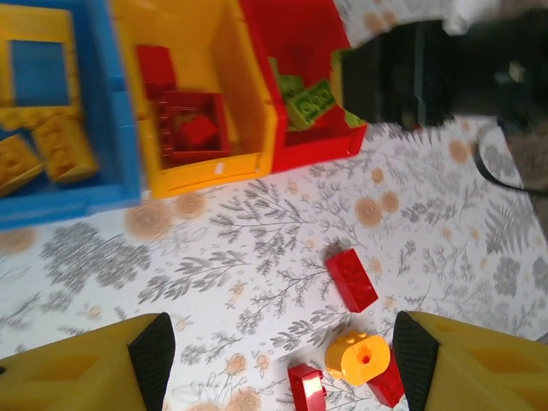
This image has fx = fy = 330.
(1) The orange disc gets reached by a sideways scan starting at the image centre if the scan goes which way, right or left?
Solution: Right
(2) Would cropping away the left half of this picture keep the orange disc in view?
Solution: Yes
